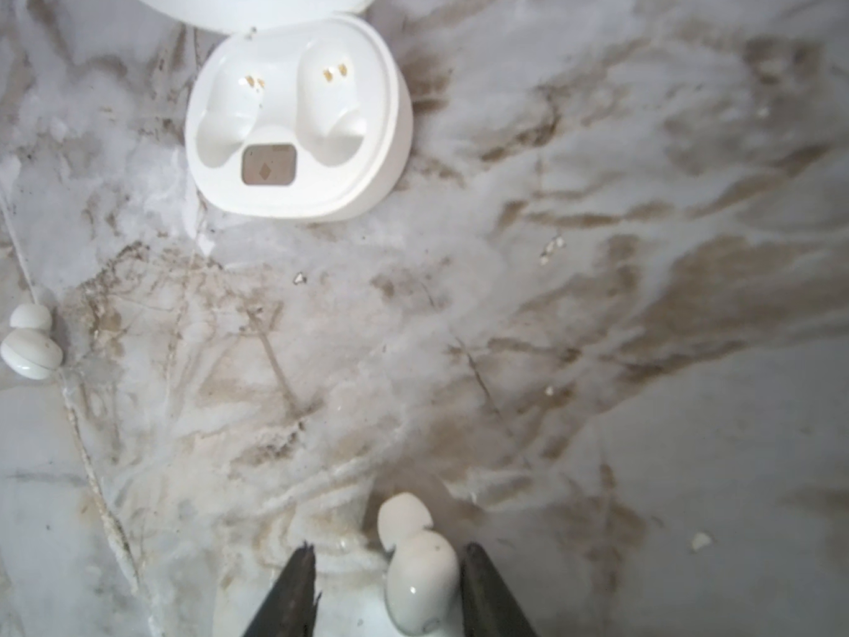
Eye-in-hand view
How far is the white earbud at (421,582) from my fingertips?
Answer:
0.9 centimetres
